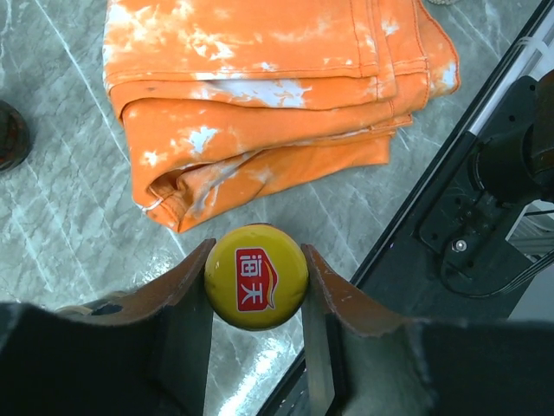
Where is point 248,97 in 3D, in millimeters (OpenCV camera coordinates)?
(-21, -89, 267)

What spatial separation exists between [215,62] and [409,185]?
0.201 meters

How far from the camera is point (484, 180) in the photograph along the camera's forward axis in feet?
0.967

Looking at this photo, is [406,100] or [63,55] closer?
[406,100]

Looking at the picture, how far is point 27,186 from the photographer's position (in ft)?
0.939

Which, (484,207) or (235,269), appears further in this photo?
(484,207)

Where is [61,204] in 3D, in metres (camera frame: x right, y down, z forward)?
(-0.183, -0.004, 0.286)

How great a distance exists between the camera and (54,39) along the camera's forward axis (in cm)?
30.5

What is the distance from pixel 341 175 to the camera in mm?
309

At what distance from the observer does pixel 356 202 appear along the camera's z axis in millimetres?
307

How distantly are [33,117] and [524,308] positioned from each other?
18.69 inches

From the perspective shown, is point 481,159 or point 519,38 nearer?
point 481,159

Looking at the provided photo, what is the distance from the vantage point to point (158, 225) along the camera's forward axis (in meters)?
0.290

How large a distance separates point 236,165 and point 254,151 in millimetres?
19

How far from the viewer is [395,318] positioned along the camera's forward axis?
0.072 meters

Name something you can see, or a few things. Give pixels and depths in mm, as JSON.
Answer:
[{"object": "folded orange cloth", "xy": [260, 104], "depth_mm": 267}, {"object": "yellow-capped bottle", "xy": [257, 289], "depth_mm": 103}]

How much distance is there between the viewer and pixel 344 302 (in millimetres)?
83

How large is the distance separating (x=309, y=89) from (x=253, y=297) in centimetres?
21.8
